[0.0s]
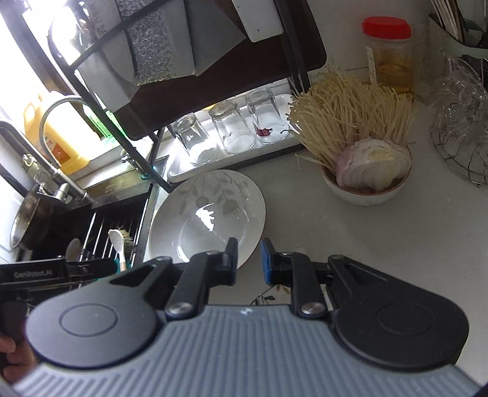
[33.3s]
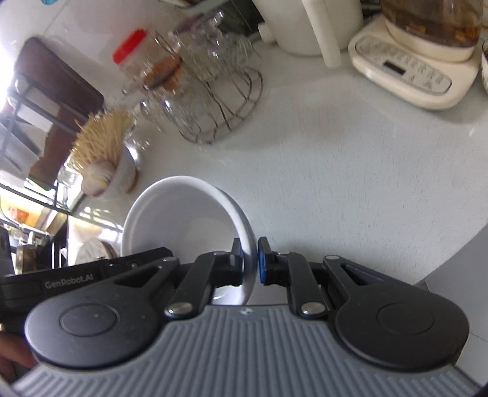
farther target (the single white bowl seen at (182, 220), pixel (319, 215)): pixel (319, 215)
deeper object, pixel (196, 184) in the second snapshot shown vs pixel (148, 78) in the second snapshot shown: pixel (148, 78) in the second snapshot shown
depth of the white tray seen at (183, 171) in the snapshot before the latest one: 16.4 inches
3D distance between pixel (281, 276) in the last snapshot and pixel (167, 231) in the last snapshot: 4.4 inches
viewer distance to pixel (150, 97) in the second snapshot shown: 11.8 inches
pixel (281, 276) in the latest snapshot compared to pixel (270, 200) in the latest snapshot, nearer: pixel (281, 276) in the latest snapshot
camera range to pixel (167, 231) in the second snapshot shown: 6.7 inches
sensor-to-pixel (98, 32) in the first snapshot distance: 7.3 inches
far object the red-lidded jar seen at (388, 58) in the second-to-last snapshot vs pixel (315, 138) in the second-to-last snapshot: the red-lidded jar seen at (388, 58) in the second-to-last snapshot
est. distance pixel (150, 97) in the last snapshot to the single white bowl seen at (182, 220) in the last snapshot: 9.0 inches
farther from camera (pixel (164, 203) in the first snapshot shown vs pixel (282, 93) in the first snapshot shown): pixel (282, 93) in the first snapshot shown
